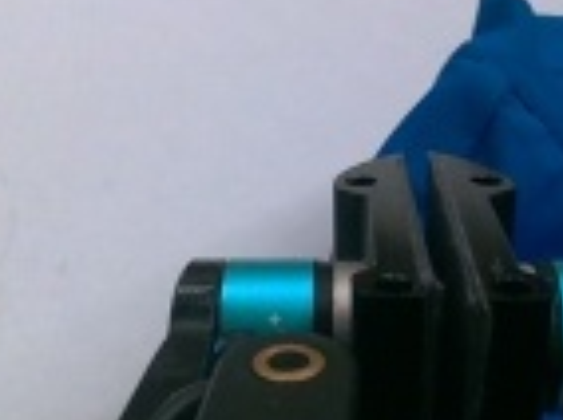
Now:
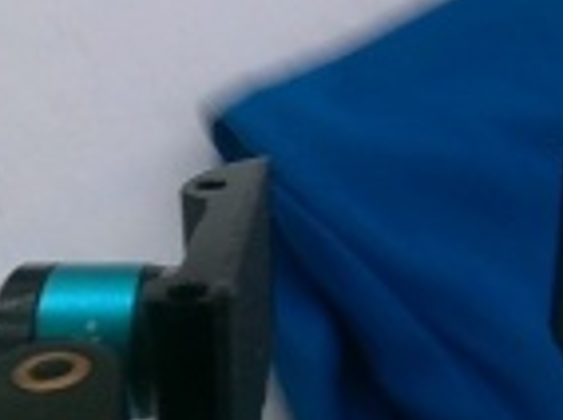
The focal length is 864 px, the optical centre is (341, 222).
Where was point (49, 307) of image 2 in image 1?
on the gripper
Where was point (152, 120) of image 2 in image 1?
out of view
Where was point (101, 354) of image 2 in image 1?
on the gripper
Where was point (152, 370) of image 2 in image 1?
on the gripper
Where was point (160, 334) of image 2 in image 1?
on the gripper
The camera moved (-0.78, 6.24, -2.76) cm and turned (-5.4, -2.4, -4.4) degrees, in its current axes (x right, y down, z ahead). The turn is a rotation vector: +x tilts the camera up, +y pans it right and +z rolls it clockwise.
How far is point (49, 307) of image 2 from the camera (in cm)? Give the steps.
Same point in image 1: it moves with the camera, so can't triangulate
Depth by eye ~ 8.0 cm
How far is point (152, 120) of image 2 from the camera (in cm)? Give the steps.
Same point in image 1: out of view, so can't triangulate
Depth by eye ~ 17.4 cm
